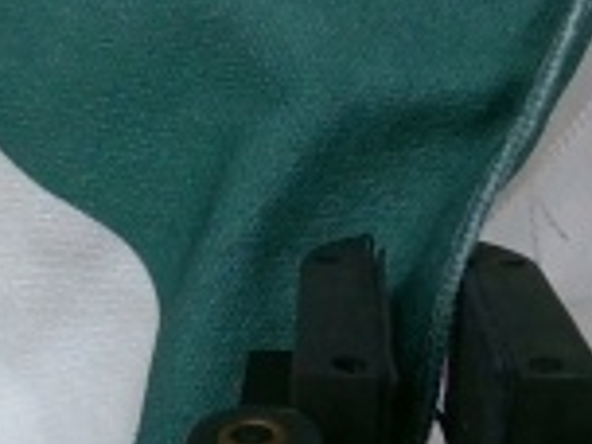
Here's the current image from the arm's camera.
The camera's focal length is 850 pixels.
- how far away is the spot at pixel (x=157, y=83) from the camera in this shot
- 15.7 centimeters, roughly.
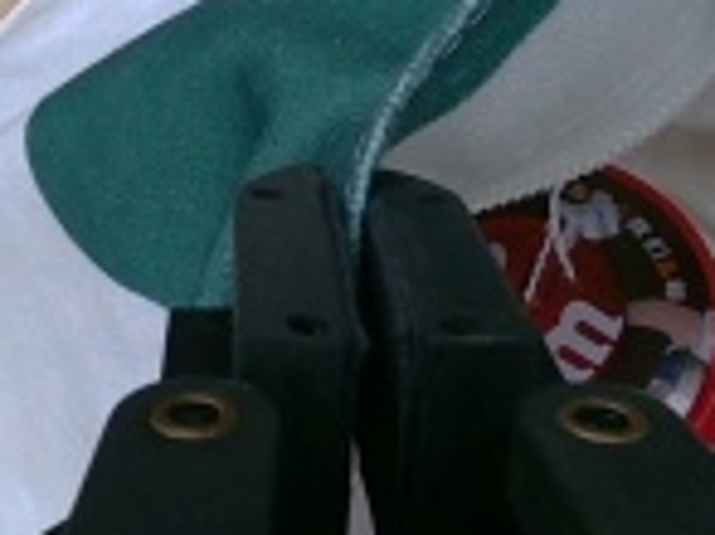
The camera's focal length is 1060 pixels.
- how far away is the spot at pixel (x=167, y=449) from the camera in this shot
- 6.8 centimeters, roughly.
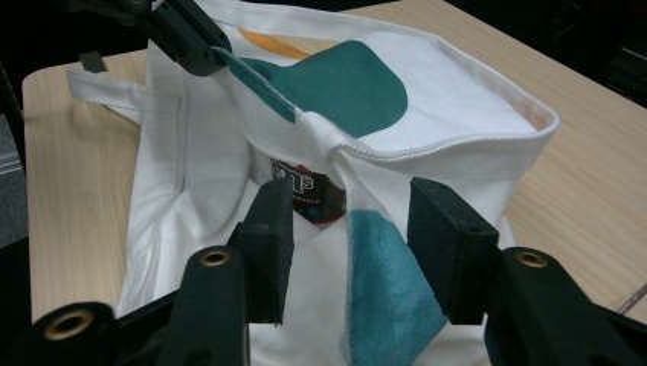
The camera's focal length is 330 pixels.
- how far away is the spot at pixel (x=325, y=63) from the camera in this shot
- 19.5 centimeters, roughly.
